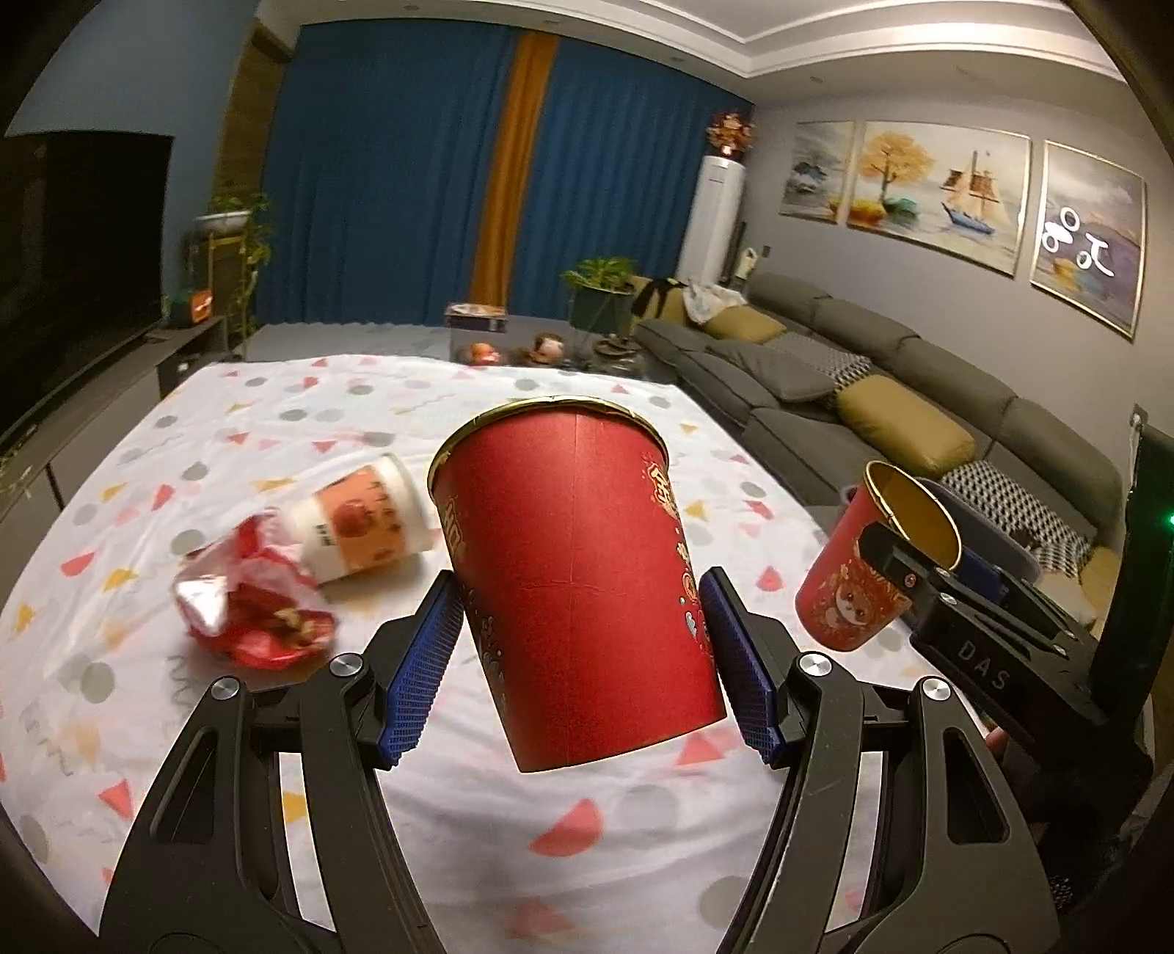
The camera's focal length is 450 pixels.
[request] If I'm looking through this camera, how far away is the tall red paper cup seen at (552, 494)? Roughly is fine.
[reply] 97 mm.
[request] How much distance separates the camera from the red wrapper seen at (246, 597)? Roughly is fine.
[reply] 165 mm.
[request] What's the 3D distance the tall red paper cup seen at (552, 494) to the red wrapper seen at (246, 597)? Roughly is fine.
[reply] 179 mm.
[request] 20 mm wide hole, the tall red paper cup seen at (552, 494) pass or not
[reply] Nope.
